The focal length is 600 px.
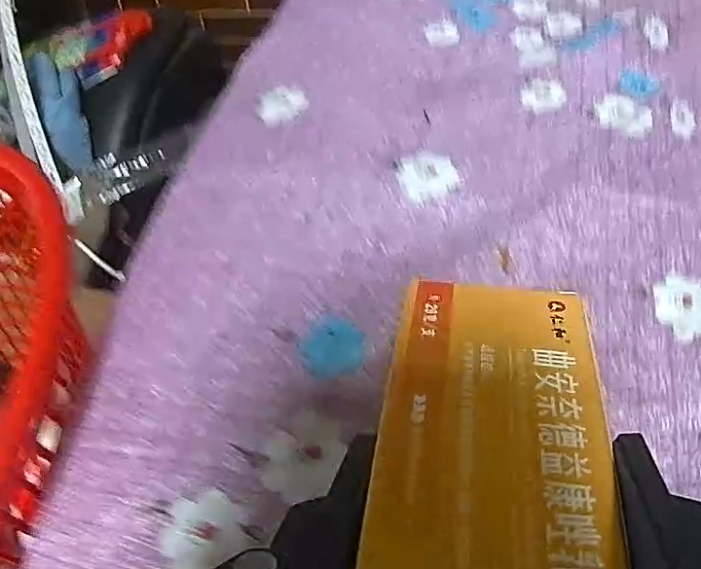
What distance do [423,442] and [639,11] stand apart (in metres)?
0.325

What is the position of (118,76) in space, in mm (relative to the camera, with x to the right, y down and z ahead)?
(-357, -299, 803)

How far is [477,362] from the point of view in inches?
4.76

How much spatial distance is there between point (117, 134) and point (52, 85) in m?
0.146

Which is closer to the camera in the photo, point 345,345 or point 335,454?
point 335,454

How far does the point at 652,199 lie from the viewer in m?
0.202

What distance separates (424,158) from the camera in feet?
0.748

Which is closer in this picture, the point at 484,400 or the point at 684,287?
the point at 484,400

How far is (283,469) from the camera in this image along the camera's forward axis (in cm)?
15.3

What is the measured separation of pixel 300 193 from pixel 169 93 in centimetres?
75.2

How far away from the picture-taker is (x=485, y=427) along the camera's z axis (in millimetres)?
105

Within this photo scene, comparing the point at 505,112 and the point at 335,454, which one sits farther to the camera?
the point at 505,112

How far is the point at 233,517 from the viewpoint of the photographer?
0.475 feet

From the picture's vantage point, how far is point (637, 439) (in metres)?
0.102

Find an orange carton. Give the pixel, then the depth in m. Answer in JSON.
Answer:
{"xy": [499, 485], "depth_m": 0.093}

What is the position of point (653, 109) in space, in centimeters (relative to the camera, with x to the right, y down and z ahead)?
(13.5, -8.2, 23.9)

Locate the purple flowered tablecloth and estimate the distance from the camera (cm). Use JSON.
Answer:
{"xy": [602, 155], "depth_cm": 22.1}

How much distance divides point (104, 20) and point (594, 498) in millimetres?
1044

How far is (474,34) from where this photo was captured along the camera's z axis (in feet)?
0.964
